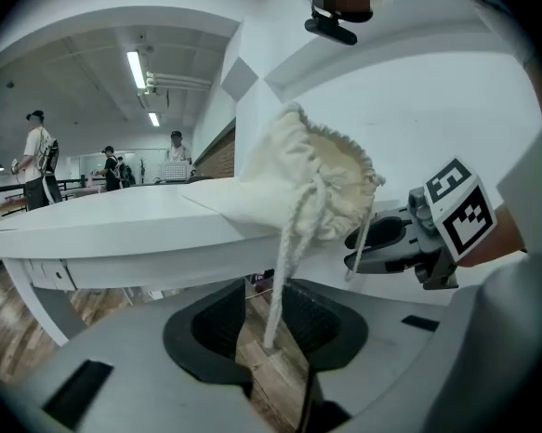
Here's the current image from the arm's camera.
I'm trying to figure out if the point at (259, 125) or the point at (383, 293) is closer to the camera. Which? the point at (383, 293)
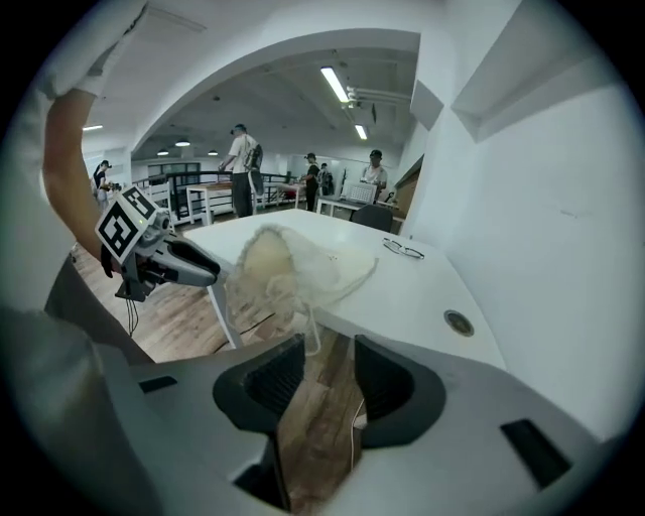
I'm trying to figure out if the point at (413, 237) or the point at (351, 318) is closer to the camera. Which? the point at (351, 318)
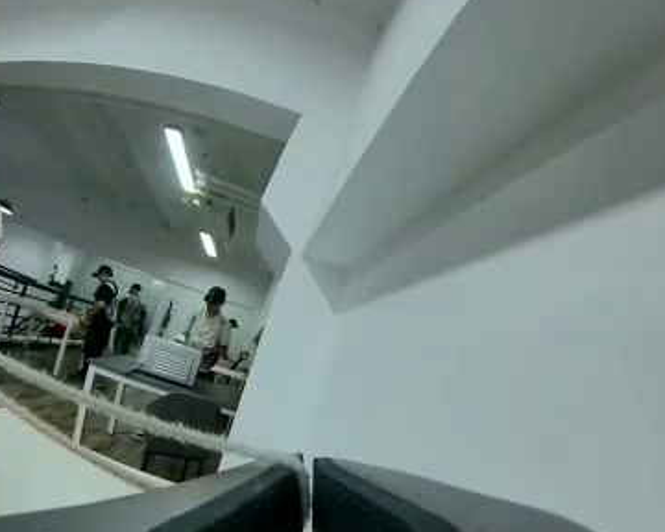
I'm trying to figure out if the point at (457, 477) or the point at (200, 165) is closer to the camera. Which? the point at (457, 477)
